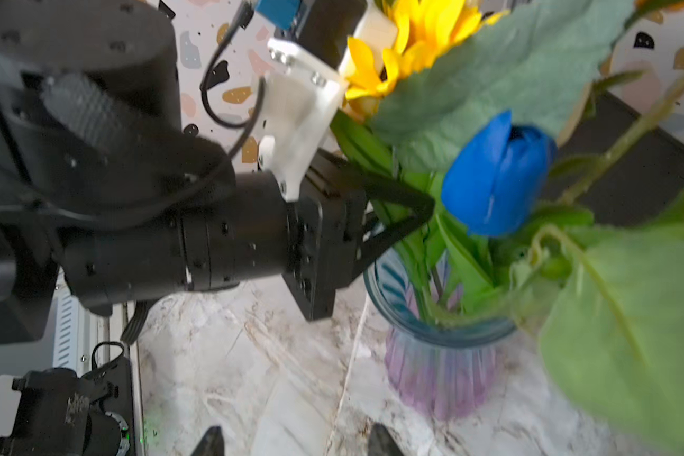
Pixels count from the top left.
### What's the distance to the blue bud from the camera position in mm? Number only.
129

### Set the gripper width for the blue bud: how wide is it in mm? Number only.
32

